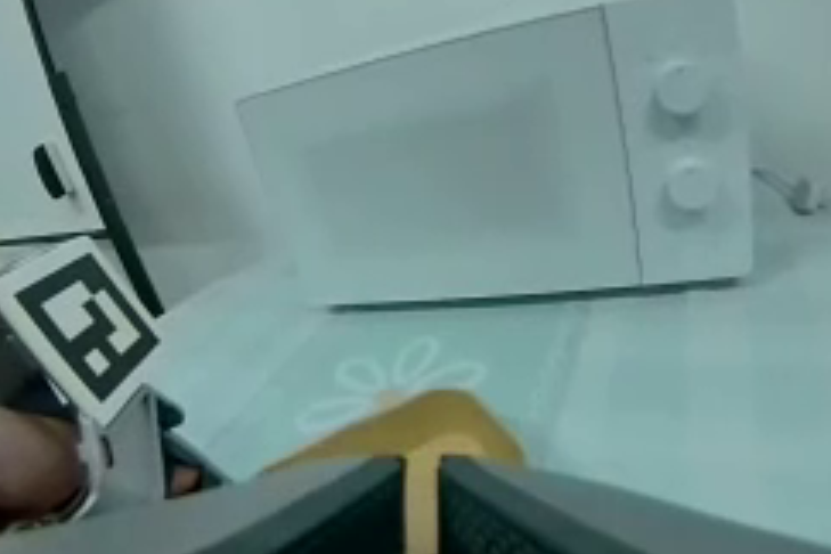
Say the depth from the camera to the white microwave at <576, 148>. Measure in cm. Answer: Approximately 40.6 cm.
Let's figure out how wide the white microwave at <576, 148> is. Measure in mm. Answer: 237 mm
